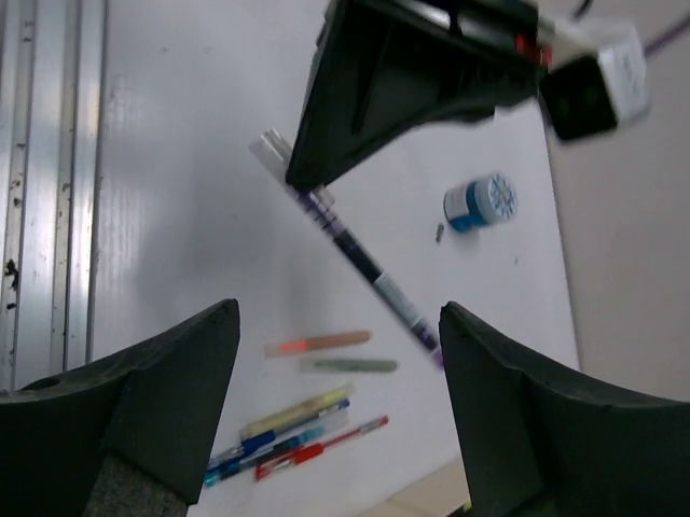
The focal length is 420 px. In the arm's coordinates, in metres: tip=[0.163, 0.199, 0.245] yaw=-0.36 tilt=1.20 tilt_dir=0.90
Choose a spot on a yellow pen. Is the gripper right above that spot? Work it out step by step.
Yellow pen: pixel (295, 414)
Going straight down, the gripper lands at: (165, 332)
Gap right in the picture ≈ 0.115 m
Gap up in the picture ≈ -0.070 m
Picture right, in the arm's axes = (cos(yaw), sin(yaw)) = (cos(-0.36), sin(-0.36)) = (0.936, -0.352)
Picture up, in the arm's axes = (-sin(yaw), cos(yaw)) = (0.352, 0.936)
Move = gap right × picture right + gap up × picture up = 0.115 × (0.936, -0.352) + (-0.070) × (0.352, 0.936) = (0.083, -0.106) m
Goal = tip + move = (0.163, 0.199) + (0.083, -0.106) = (0.246, 0.093) m
Length of the move = √(0.083² + (-0.106)²) = 0.135 m
Lined up (within 0.02 m)? 0.135 ≥ 0.02, so no
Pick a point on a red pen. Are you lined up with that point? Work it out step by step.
Red pen: pixel (303, 455)
Going straight down, the gripper lands at: (165, 332)
Gap right in the picture ≈ 0.124 m
Gap up in the picture ≈ -0.105 m
Picture right, in the arm's axes = (cos(yaw), sin(yaw)) = (cos(-0.36), sin(-0.36)) = (0.936, -0.352)
Picture up, in the arm's axes = (-sin(yaw), cos(yaw)) = (0.352, 0.936)
Move = gap right × picture right + gap up × picture up = 0.124 × (0.936, -0.352) + (-0.105) × (0.352, 0.936) = (0.079, -0.142) m
Goal = tip + move = (0.163, 0.199) + (0.079, -0.142) = (0.242, 0.057) m
Length of the move = √(0.079² + (-0.142)²) = 0.162 m
Lined up (within 0.02 m)? 0.162 ≥ 0.02, so no
